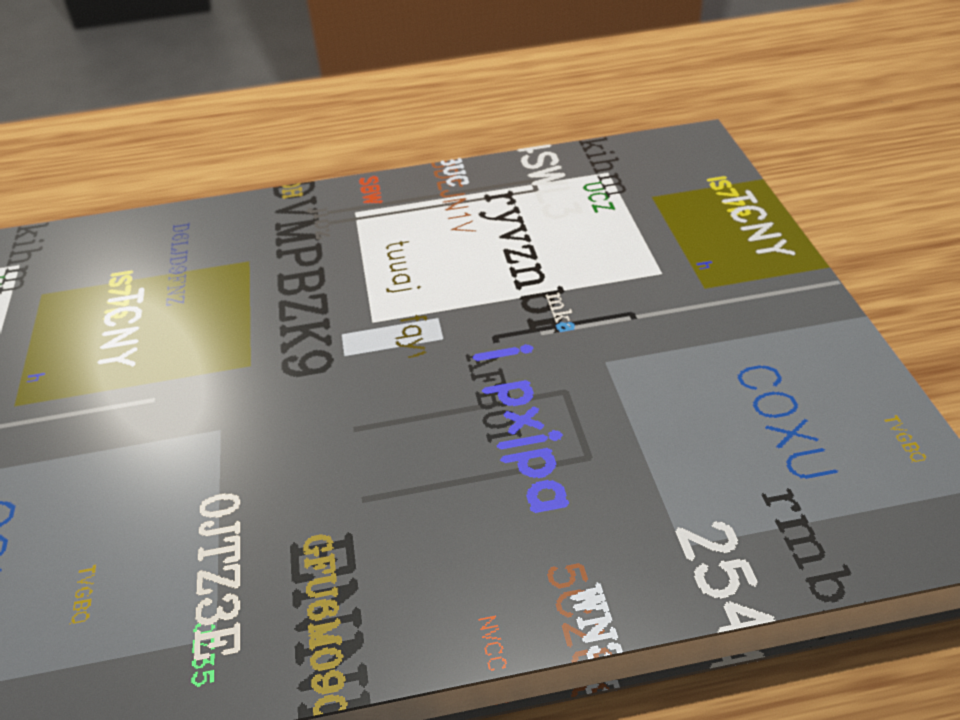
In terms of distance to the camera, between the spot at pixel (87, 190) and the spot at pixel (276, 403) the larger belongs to the spot at pixel (87, 190).
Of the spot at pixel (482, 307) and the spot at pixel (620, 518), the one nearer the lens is the spot at pixel (620, 518).
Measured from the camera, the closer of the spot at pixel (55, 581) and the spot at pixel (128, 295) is the spot at pixel (55, 581).
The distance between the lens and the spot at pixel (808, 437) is 0.184m.
